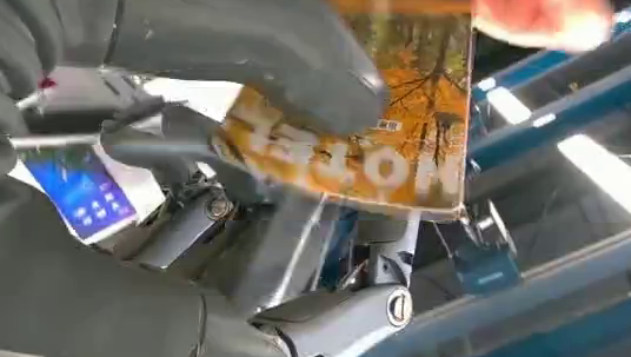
real distance the spot at pixel (546, 71) to the spot at pixel (525, 66) = 0.22 meters
far object the spot at pixel (525, 66) vs the spot at pixel (430, 250) = the spot at pixel (525, 66)
depth to the spot at pixel (429, 346) = 2.71 meters
nearer to lens (the spot at pixel (546, 71) / the spot at pixel (472, 245)) = the spot at pixel (472, 245)
true distance the spot at pixel (429, 346) to the spot at pixel (430, 250) = 1.06 meters
straight-line distance the spot at pixel (530, 356) to the spot at pixel (472, 245) = 0.60 meters
